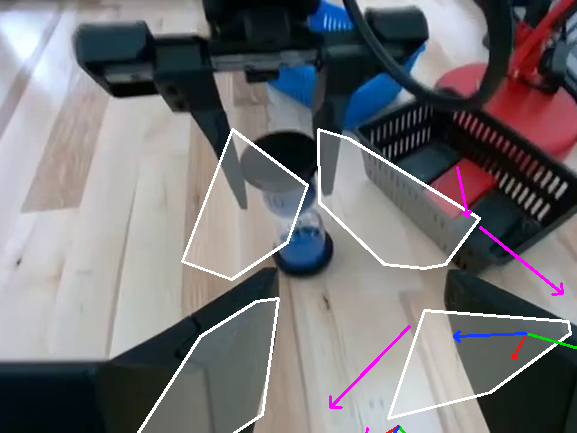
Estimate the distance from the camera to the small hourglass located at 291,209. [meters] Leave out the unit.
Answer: 0.231
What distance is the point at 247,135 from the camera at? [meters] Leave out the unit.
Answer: 0.390
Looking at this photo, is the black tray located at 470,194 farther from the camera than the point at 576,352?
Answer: Yes
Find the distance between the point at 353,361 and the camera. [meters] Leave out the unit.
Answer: 0.251
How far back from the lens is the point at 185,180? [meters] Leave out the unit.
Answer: 0.357
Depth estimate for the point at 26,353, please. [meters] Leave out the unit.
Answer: 0.268
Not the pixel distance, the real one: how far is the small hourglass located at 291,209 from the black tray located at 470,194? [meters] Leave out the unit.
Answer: 0.166
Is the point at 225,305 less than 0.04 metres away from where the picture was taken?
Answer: No
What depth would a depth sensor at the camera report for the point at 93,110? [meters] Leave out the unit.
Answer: 0.423
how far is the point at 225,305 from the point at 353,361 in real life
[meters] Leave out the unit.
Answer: 0.193
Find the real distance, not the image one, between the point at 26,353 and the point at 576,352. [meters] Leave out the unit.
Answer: 0.308
